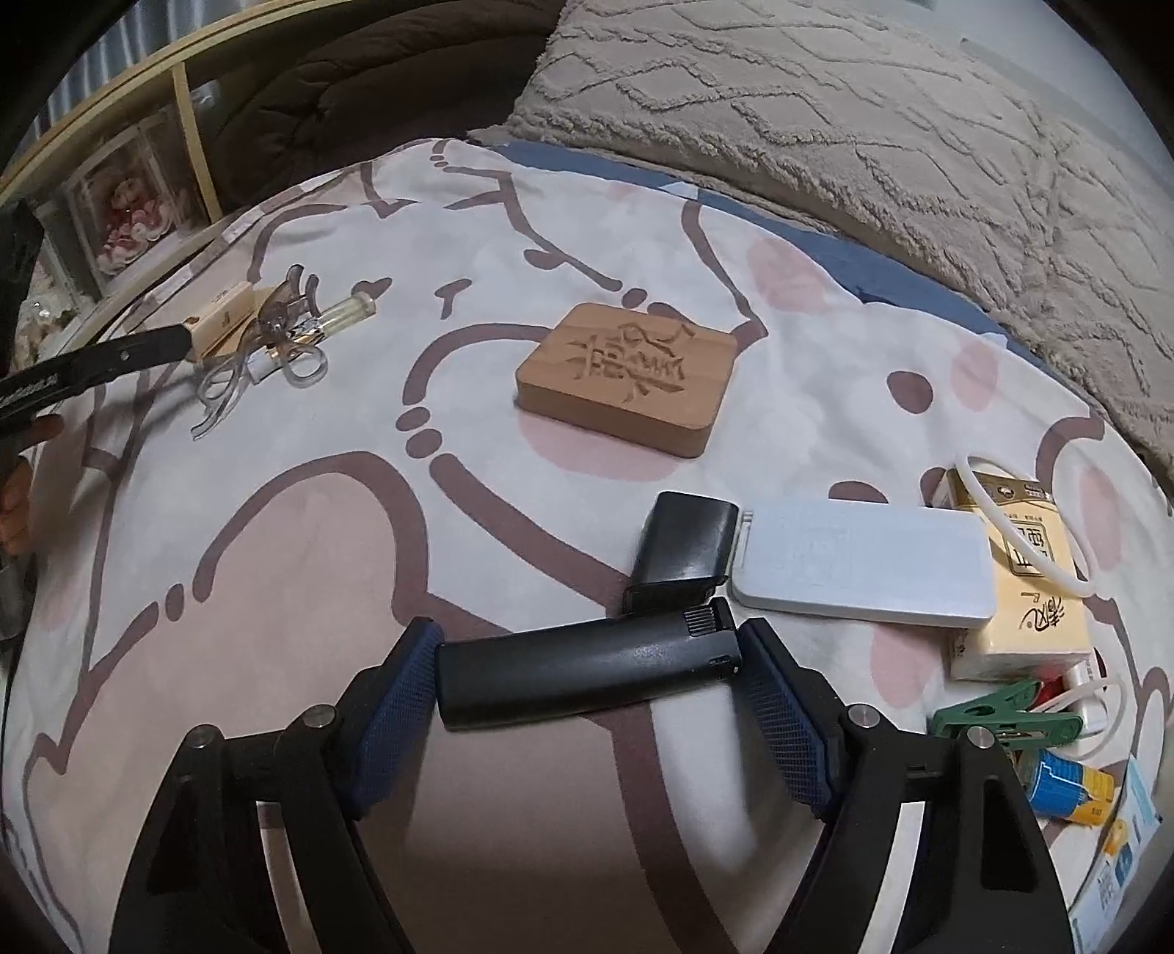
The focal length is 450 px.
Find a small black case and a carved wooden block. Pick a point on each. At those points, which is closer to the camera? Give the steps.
Small black case: at (685, 544), depth: about 10.9 cm
Carved wooden block: at (624, 377), depth: about 15.9 cm
Compare the depths: 10.9 < 15.9
Answer: small black case
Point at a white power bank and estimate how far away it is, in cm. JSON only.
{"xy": [859, 564], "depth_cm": 11.2}
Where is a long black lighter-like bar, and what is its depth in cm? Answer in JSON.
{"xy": [587, 666], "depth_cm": 10.1}
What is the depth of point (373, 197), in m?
0.286
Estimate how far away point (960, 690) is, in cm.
9.2
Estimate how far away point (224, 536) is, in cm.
12.8
